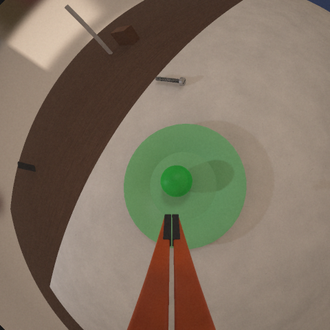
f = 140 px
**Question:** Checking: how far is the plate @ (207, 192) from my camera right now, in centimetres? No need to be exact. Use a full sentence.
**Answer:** The camera sees the plate @ (207, 192) at a depth of 17 centimetres.

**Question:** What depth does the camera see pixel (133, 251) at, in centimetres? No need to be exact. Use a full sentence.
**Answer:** Pixel (133, 251) lies at roughly 19 centimetres from the camera.

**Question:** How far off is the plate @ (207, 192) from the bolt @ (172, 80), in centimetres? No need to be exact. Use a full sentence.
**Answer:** Measured point to point, the bolt @ (172, 80) and the plate @ (207, 192) are 18 centimetres apart.

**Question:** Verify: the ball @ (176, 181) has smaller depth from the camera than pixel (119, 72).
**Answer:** yes

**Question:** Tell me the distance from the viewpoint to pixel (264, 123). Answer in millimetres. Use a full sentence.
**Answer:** From the viewpoint of this photo, pixel (264, 123) is 159 millimetres away.

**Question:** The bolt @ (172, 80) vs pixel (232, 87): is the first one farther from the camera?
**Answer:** yes

